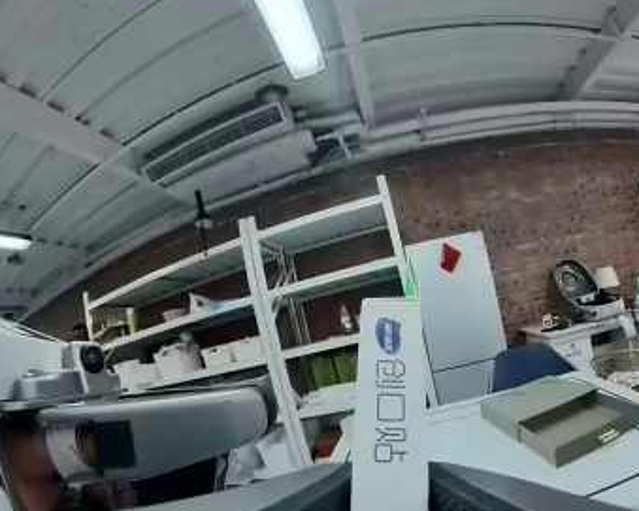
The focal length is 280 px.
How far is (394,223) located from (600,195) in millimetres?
2184

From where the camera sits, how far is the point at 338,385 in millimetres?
1941

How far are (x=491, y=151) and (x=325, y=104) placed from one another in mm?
1528

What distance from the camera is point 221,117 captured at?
2.29m

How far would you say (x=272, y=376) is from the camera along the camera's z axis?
1.85 metres

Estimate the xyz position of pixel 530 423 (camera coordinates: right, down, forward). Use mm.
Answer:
(443, 348, 429)

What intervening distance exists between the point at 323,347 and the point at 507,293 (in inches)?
63.85

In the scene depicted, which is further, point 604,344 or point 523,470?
point 604,344

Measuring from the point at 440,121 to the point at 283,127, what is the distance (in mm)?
1198

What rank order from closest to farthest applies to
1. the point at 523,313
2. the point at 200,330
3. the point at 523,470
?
the point at 523,470 < the point at 523,313 < the point at 200,330

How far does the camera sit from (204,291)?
114.17 inches

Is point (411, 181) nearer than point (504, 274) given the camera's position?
No

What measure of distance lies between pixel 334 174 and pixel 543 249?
203.0 cm

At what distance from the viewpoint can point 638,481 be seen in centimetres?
15.6

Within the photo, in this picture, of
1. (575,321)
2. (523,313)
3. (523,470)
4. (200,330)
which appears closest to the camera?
(523,470)

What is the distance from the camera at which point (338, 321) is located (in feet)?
7.94

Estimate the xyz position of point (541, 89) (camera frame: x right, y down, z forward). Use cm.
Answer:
(199.6, -175.5, 215.8)

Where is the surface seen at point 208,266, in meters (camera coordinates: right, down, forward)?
(-0.945, 0.075, 2.472)

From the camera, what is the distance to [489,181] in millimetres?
2305

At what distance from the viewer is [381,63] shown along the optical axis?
2.00 meters

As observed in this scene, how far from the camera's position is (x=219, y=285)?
2.86 meters

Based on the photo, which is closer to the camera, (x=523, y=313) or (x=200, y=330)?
(x=523, y=313)

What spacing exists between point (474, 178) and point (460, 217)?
0.41 m
